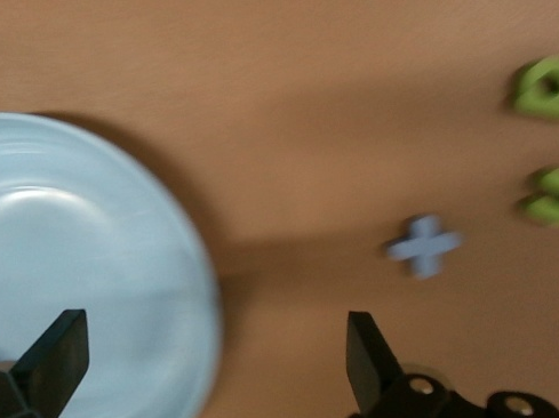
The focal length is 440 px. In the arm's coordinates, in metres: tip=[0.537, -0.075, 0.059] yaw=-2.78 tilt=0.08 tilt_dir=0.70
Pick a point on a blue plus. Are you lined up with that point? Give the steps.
Blue plus: pixel (425, 244)
Spot straight below the gripper: (235, 274)
Error right in the picture ≈ 0.093 m
Error up in the picture ≈ 0.018 m
Picture right, in the arm's axes = (cos(yaw), sin(yaw)) = (cos(-2.78), sin(-2.78)) = (-0.935, -0.354)
Picture up, in the arm's axes = (-sin(yaw), cos(yaw)) = (0.354, -0.935)
Move = error right × picture right + error up × picture up = 0.093 × (-0.935, -0.354) + 0.018 × (0.354, -0.935) = (-0.081, -0.050) m
New position = tip + move = (0.537, -0.075) + (-0.081, -0.050) = (0.456, -0.125) m
Length of the move = √((-0.081)² + (-0.050)²) = 0.095 m
Lined up (within 0.02 m)? 0.095 ≥ 0.02, so no
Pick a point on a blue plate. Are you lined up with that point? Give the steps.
Blue plate: pixel (16, 218)
Spot straight below the gripper: (235, 274)
Error right in the picture ≈ -0.113 m
Error up in the picture ≈ 0.031 m
Picture right, in the arm's axes = (cos(yaw), sin(yaw)) = (cos(-2.78), sin(-2.78)) = (-0.935, -0.354)
Picture up, in the arm's axes = (-sin(yaw), cos(yaw)) = (0.354, -0.935)
Move = error right × picture right + error up × picture up = -0.113 × (-0.935, -0.354) + 0.031 × (0.354, -0.935) = (0.117, 0.011) m
New position = tip + move = (0.537, -0.075) + (0.117, 0.011) = (0.654, -0.064) m
Length of the move = √(0.117² + 0.011²) = 0.118 m
Lined up (within 0.02 m)? 0.118 ≥ 0.02, so no
